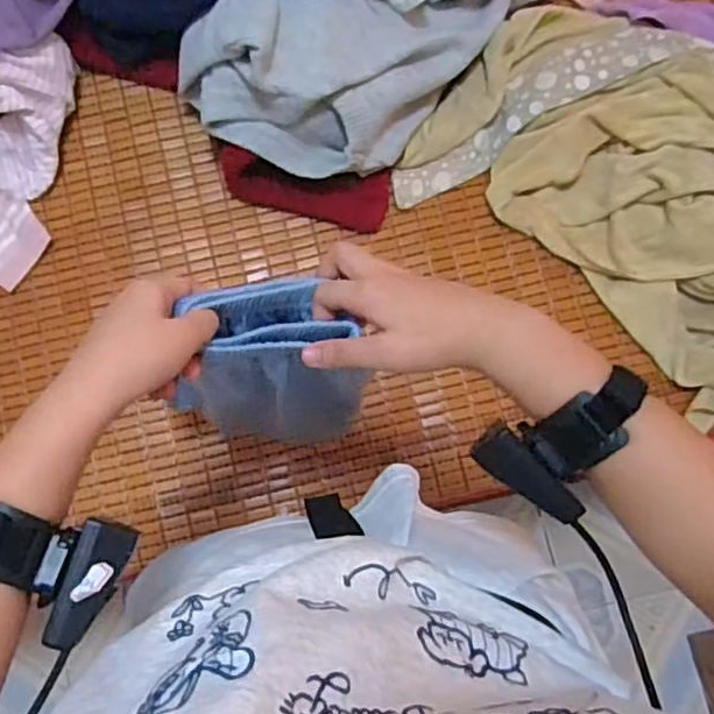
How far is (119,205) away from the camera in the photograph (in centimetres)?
86.8

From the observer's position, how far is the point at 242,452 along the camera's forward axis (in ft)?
2.686

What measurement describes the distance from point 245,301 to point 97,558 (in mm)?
186

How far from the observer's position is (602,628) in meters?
1.320

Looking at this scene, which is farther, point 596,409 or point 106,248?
point 106,248

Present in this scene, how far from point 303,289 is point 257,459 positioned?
39.0 cm

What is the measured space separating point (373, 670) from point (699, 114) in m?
0.800

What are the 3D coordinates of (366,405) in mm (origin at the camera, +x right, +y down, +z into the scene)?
(6, 58, 843)

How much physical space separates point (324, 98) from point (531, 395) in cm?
50.6

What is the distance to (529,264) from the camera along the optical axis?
2.959ft

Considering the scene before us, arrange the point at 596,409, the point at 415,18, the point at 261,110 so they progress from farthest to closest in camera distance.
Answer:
1. the point at 415,18
2. the point at 261,110
3. the point at 596,409

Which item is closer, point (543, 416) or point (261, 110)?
point (543, 416)

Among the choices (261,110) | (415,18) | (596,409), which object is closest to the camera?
(596,409)

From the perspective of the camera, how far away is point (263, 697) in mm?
249

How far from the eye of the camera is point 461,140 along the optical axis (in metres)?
0.915

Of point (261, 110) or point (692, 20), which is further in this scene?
point (692, 20)

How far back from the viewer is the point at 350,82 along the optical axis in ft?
2.618

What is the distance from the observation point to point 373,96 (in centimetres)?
81.2

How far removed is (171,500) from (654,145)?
70.1 cm

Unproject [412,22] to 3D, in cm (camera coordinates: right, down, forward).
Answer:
(6.1, -40.5, 87.7)

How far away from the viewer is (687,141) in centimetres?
86.1

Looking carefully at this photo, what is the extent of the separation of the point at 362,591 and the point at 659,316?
2.149 feet

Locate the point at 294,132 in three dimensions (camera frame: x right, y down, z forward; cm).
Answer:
(-7.8, -25.9, 81.6)
